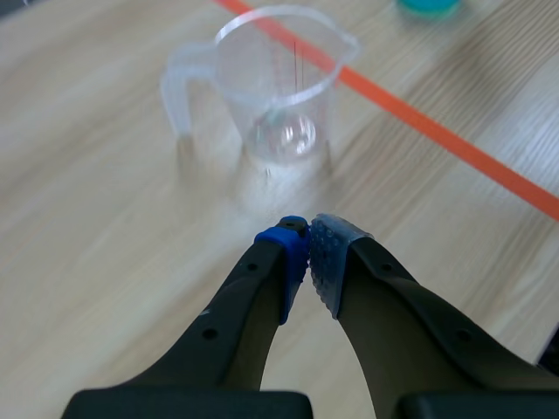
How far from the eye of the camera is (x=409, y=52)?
0.355 m

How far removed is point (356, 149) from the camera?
303 millimetres

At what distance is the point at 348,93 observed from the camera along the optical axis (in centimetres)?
33.2

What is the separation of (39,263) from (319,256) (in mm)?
251

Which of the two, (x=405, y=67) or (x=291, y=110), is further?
(x=405, y=67)

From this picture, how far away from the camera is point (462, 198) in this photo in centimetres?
28.0

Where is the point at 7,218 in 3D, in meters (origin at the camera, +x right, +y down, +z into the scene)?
(-0.228, 0.002, 0.282)

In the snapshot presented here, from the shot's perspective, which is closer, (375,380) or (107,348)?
(375,380)

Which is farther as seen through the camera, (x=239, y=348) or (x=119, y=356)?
(x=119, y=356)

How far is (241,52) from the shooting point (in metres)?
0.361

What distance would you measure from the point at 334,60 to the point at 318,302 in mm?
248

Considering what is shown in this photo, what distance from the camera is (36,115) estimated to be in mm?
330

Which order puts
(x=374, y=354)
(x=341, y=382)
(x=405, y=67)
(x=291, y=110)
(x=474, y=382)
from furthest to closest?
(x=405, y=67) > (x=291, y=110) > (x=341, y=382) > (x=374, y=354) > (x=474, y=382)

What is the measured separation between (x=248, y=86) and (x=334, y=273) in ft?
0.918

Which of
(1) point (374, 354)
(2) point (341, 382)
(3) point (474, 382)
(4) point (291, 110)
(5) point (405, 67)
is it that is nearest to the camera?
(3) point (474, 382)

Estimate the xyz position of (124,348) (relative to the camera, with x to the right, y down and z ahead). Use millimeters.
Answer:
(-109, 92, 236)

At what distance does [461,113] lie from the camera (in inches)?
12.55

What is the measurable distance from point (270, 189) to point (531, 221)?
21.0 cm

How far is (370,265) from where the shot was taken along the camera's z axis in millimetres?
87

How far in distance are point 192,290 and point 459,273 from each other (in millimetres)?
198

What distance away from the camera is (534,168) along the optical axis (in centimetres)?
29.1

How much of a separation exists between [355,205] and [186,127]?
6.70 inches

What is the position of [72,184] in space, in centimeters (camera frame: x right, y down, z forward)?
(-18.2, -2.8, 29.5)
